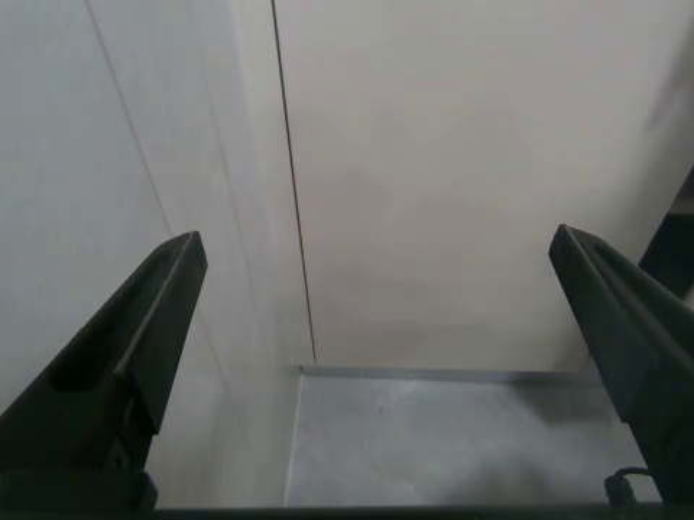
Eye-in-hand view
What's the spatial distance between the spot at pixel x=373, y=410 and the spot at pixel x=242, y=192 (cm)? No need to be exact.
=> Approximately 52cm.
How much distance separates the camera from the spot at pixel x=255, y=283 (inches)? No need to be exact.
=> Approximately 17in.
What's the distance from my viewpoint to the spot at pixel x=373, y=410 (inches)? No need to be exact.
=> Approximately 30in.
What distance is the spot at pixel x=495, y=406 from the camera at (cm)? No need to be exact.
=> Approximately 78cm.
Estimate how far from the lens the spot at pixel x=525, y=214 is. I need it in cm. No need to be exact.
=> Approximately 51cm.
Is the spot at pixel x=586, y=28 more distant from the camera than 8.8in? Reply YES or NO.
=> YES.
